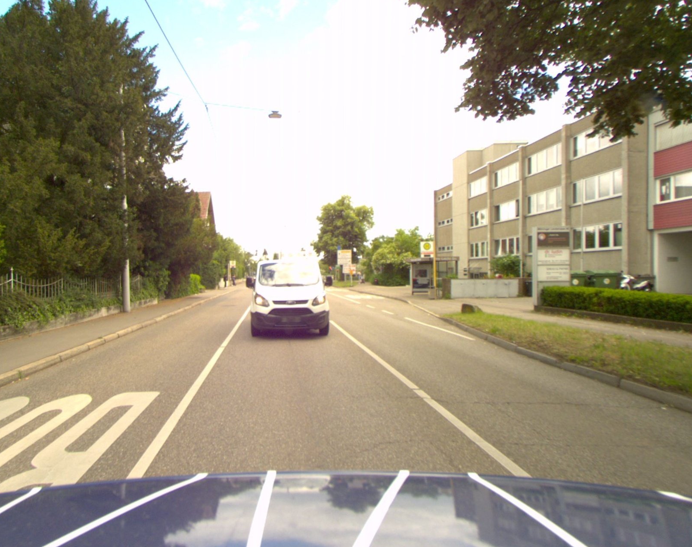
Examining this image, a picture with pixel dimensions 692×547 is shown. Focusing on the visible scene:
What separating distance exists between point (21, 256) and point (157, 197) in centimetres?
911

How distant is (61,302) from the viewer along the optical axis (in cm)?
1002

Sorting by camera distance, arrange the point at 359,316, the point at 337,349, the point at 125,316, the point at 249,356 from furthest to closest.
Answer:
the point at 359,316 → the point at 125,316 → the point at 337,349 → the point at 249,356

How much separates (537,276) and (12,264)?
1707 cm

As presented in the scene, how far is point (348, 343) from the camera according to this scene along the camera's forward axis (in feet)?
32.5

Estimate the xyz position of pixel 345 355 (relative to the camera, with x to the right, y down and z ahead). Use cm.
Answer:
(-11, 172, 837)

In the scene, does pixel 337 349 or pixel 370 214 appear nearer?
pixel 337 349

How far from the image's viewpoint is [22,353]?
7.08m

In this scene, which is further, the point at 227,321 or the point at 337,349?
the point at 227,321

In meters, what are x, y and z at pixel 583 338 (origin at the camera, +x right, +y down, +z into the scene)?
(5.35, 1.53, 10.39)

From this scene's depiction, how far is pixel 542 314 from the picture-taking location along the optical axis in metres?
16.1

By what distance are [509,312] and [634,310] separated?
5.68 meters

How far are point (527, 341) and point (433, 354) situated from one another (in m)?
2.16

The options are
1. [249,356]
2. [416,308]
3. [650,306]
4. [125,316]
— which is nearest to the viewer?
[249,356]

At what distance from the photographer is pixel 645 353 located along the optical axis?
867cm

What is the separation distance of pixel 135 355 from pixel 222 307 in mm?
11914

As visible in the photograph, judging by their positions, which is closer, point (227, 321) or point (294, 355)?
point (294, 355)

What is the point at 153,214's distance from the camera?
17.6 metres

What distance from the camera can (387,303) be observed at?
25336 millimetres

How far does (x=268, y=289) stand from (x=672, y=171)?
83.4 ft

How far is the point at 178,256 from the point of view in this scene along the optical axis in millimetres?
21922

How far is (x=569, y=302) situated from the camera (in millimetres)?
14967

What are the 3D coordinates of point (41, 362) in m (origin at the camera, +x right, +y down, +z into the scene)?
(-5.84, 1.71, 6.54)
